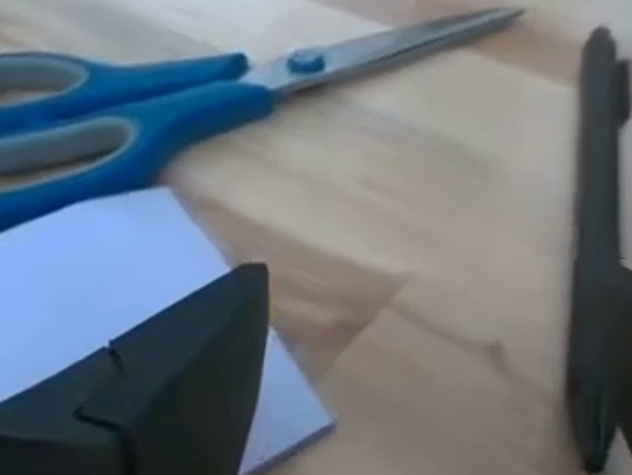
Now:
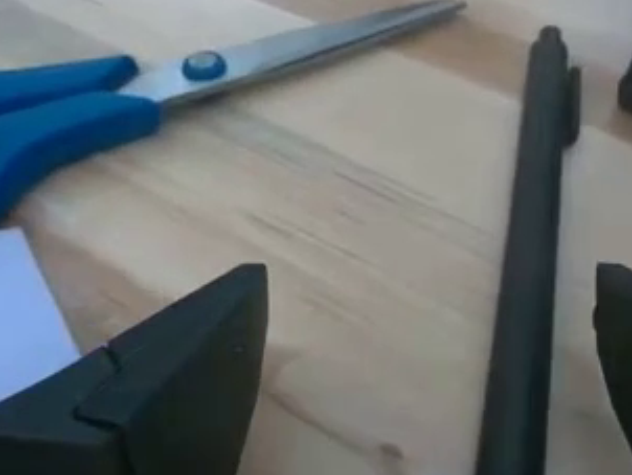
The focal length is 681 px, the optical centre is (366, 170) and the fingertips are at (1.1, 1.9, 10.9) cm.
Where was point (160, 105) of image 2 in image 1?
[273, 92]
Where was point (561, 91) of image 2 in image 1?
[614, 80]
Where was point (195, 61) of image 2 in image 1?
[298, 58]
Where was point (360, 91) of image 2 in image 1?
[439, 81]
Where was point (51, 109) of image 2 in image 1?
[185, 95]
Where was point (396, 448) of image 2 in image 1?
[500, 347]
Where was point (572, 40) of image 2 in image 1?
[619, 38]
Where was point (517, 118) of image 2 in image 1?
[576, 103]
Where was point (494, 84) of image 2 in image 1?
[553, 75]
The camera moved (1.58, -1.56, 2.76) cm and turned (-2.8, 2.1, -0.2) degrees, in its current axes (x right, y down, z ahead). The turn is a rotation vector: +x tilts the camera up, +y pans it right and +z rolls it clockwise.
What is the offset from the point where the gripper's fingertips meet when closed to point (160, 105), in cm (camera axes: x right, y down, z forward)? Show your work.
Same point in image 1: (273, 92)
Lens distortion: small
Corrected for the turn = (273, 92) rotated by (2.8, -2.1, 0.2) degrees = (247, 57)
Disparity in x = 247 - 160 = 87 px
Pixels from centre = 247 - 366 = -119 px
Depth = (focal length * move right - pixels from centre * move ahead) / disparity = (681 * 1.58 - (-119) * 2.76) / 87 = (1075.98 - (-328.44)) / 87 = 1404.42 / 87 = 16.1 cm
Right of the camera = (x - centre x) * depth / focal length = (160 - 366) * 16.1 / 681 = -4.9 cm
Down from the camera = (y - centre y) * depth / focal length = (105 - 170) * 16.1 / 681 = -1.5 cm
Offset = (right, down, depth) - fingertips = (-4.9, -1.5, 16.1) - (1.1, 1.9, 10.9) = (-6.0, -3.4, 5.2) cm
Is that point where the fingertips would close? no
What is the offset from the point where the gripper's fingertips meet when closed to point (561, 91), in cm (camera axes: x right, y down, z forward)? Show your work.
Same point in image 1: (614, 80)
Lens distortion: small
Corrected for the turn = (614, 80) rotated by (2.8, -2.1, 0.2) degrees = (588, 48)
Disparity in y = 48 - 91 = -43 px
Pixels from centre = 48 - 170 = -122 px
Depth = (focal length * move down - pixels from centre * move ahead) / disparity = (681 * (-1.56) - (-122) * 2.76) / (-43) = (-1062.36 - (-336.72)) / (-43) = -725.64 / (-43) = 16.9 cm
Right of the camera = (x - centre x) * depth / focal length = (561 - 366) * 16.9 / 681 = 4.8 cm
Down from the camera = (y - centre y) * depth / focal length = (91 - 170) * 16.9 / 681 = -2.0 cm
Offset = (right, down, depth) - fingertips = (4.8, -2.0, 16.9) - (1.1, 1.9, 10.9) = (3.7, -3.9, 6.0) cm
Is that point where the fingertips would close? no
